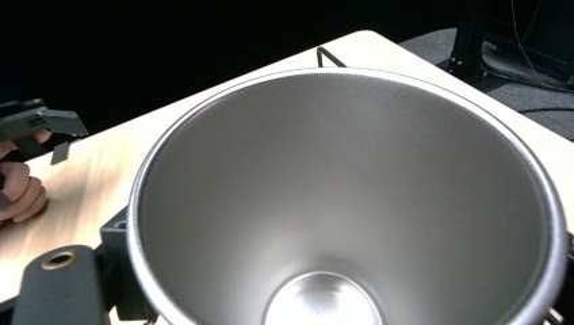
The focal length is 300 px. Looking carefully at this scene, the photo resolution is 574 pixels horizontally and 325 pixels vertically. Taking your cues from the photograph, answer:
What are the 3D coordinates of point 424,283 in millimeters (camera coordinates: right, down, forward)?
(44, 39, 94)

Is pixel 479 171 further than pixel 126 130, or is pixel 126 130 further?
pixel 126 130

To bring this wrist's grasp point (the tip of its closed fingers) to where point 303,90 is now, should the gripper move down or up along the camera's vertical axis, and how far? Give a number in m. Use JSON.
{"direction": "up", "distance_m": 0.029}

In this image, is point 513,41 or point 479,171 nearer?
point 479,171

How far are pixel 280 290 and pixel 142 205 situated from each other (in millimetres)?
81

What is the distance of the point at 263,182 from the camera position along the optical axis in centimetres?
10.1

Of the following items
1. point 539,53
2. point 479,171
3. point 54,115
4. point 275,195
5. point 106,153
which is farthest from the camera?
point 539,53

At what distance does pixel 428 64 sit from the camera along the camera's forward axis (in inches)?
15.08

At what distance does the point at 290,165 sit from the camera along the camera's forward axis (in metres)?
0.10

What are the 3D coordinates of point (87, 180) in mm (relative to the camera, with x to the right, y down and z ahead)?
(-252, 23, 370)

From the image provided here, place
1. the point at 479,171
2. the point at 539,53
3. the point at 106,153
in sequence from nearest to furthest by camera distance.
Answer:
the point at 479,171
the point at 106,153
the point at 539,53

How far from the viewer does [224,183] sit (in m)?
0.09

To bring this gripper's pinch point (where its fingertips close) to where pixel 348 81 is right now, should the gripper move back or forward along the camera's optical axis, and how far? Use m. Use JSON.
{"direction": "back", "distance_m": 0.024}

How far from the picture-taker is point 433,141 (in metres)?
0.08

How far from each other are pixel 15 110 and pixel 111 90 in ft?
2.32

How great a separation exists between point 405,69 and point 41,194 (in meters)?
0.47

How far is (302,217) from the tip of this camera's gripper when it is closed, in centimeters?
1.5

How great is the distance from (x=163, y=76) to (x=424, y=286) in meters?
1.04

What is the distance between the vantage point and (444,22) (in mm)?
1396

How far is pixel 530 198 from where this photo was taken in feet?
0.20

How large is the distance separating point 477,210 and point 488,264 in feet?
0.04

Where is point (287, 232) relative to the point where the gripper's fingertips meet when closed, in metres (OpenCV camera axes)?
(-0.008, 0.021, 0.002)

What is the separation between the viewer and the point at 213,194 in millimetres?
87

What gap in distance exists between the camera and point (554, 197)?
58 mm

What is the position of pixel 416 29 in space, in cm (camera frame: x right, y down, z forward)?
(59.6, -61.2, 134.4)

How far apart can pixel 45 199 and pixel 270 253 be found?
0.36m

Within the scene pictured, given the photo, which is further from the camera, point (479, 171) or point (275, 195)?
point (275, 195)
